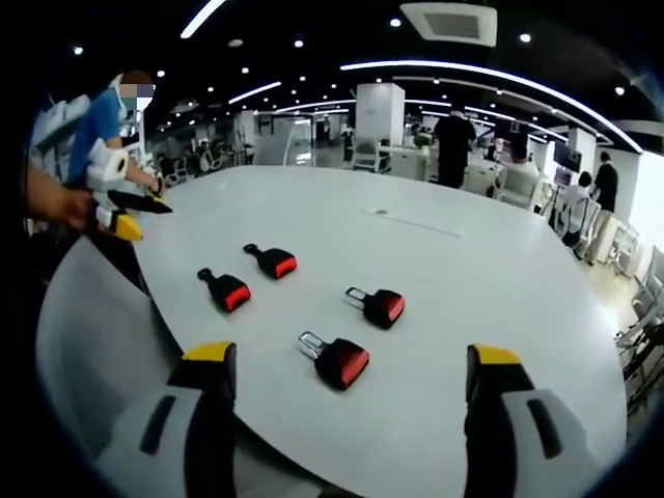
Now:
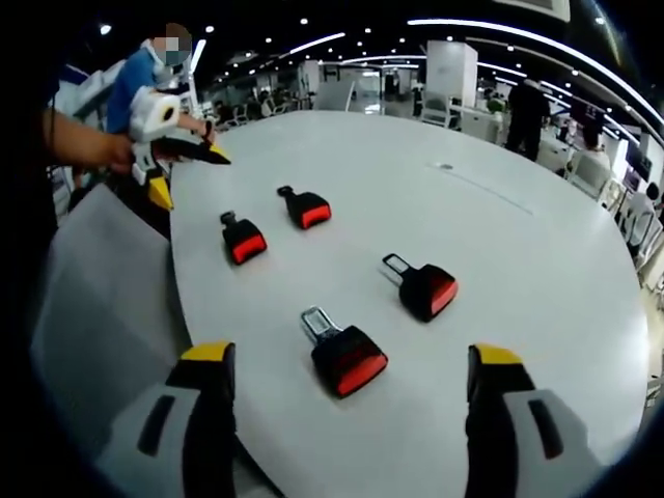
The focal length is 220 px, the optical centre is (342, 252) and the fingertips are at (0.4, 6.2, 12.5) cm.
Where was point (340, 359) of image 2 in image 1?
[338, 359]
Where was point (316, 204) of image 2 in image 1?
[284, 258]
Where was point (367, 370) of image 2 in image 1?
[358, 364]
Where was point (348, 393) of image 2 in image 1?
[348, 384]
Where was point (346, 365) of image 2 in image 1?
[342, 362]
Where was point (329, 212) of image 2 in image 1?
[295, 263]
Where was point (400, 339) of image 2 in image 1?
[373, 343]
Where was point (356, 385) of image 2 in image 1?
[353, 376]
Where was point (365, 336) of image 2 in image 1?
[350, 342]
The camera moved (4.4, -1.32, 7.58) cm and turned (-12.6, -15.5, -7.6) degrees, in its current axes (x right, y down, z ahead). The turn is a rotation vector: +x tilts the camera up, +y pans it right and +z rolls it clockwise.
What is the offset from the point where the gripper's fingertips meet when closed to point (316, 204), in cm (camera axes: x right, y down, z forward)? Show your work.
Match in image 1: (284, 258)
Lens distortion: small
Without the rotation = (284, 258) rotated by (12.6, 15.5, 7.6) degrees = (347, 206)
Shift in x = 347 - 316 = 31 px
Pixels from centre = 347 - 342 = 5 px
Depth = (focal length * move right - pixels from centre * move ahead) / shift = (220 * 4.4 - 5 * 7.58) / 31 = (968 - 37.9) / 31 = 930.1 / 31 = 30.0 cm
Right of the camera = (x - centre x) * depth / focal length = (316 - 342) * 30.0 / 220 = -3.5 cm
Down from the camera = (y - centre y) * depth / focal length = (204 - 252) * 30.0 / 220 = -6.5 cm
From the fingertips = (right, down, depth) - fingertips = (-3.5, -6.5, 30.0) - (0.4, 6.2, 12.5) = (-3.9, -12.7, 17.5) cm
Between the fingers? no
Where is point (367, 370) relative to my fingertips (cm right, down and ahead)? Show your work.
Match in image 1: (358, 364)
Lens distortion: noticeable, but triangulation still works here
Without the rotation = (358, 364) rotated by (12.6, 15.5, 7.6) degrees = (405, 317)
Shift in y = 317 - 370 = -53 px
Pixels from centre = 317 - 252 = 65 px
Depth = (focal length * move down - pixels from centre * move ahead) / shift = (220 * (-1.32) - 65 * 7.58) / (-53) = (-290.4 - 492.7) / (-53) = -783.1 / (-53) = 14.8 cm
Right of the camera ≈ 1.9 cm
Down from the camera ≈ 9.0 cm
From the fingertips = (right, down, depth) - fingertips = (1.9, 9.0, 14.8) - (0.4, 6.2, 12.5) = (1.5, 2.8, 2.3) cm
Between the fingers? no
